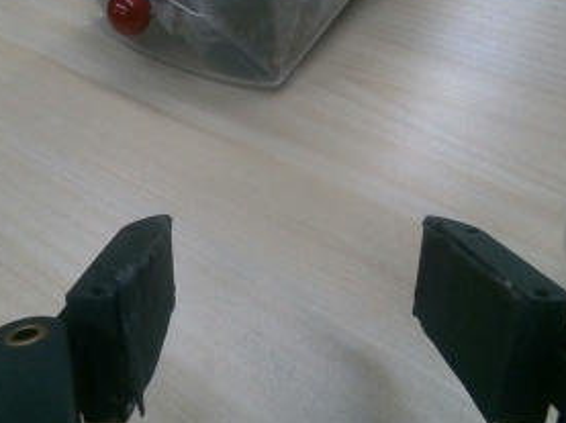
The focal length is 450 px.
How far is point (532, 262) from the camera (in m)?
0.14
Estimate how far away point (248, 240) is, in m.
0.15
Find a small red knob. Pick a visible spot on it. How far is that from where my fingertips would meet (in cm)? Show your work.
Where the fingertips would meet: pixel (289, 240), depth ~ 11.2 cm
Small red knob: pixel (129, 13), depth ~ 17.6 cm
Forward = object depth - fingertip depth = 17.6 - 11.2 = 6.4 cm
Right of the fingertips ~ -5.9 cm
Down from the fingertips ~ -8.7 cm
Total distance = sqrt(forward**2 + right**2 + down**2) = sqrt(6.4**2 + (-5.9)**2 + (-8.7)**2) = 12.3 cm
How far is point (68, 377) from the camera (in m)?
0.06
